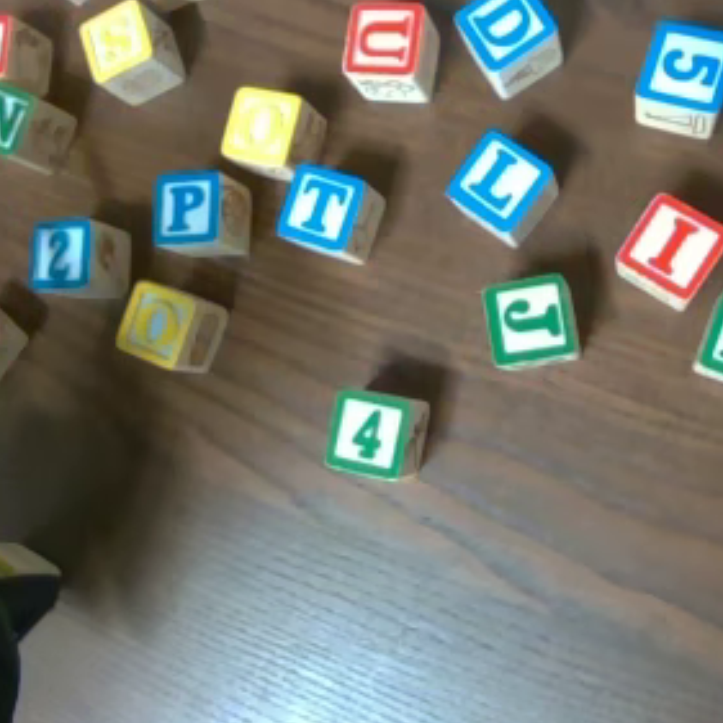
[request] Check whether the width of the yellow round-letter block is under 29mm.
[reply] No.
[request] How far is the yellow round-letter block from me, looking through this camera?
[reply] ~339mm.
